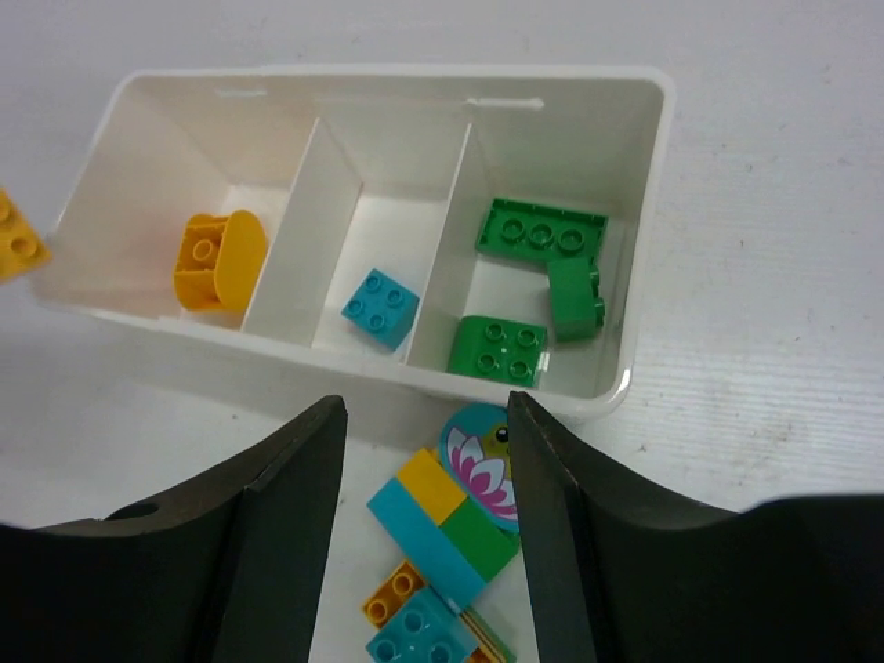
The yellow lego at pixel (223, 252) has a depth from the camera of 31.0 cm.
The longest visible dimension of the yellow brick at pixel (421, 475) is 2.9 cm.
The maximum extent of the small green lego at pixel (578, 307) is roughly 4.0 cm.
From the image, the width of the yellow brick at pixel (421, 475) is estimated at 1.8 cm.
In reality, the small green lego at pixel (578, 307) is 2.2 cm wide.
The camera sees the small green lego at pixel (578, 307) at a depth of 25.4 cm.
